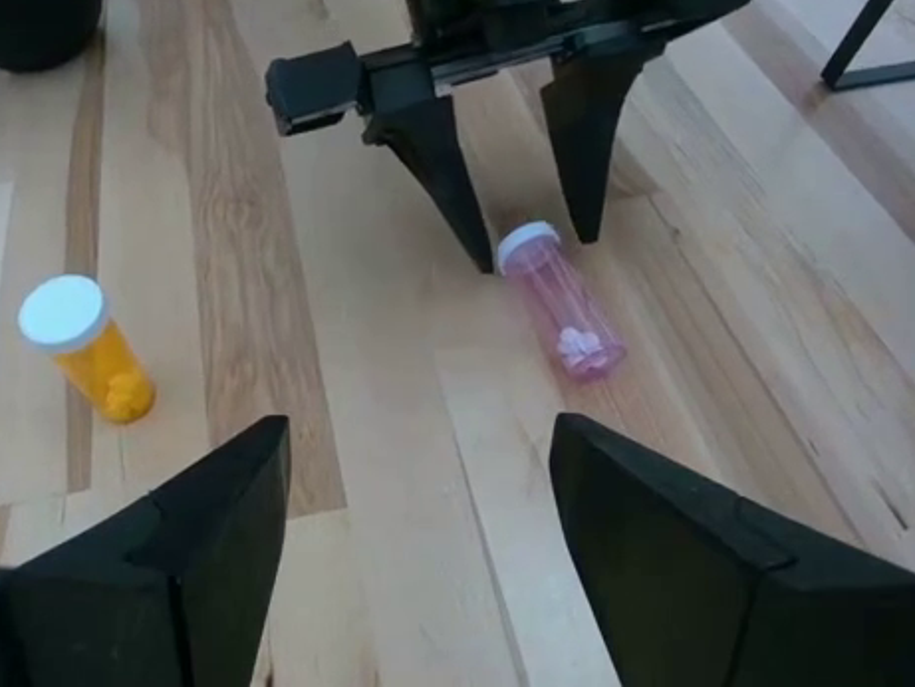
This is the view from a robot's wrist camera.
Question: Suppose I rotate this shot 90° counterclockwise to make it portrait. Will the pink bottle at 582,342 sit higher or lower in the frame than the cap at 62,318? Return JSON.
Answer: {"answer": "higher"}

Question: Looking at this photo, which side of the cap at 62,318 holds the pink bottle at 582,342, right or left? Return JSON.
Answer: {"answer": "right"}

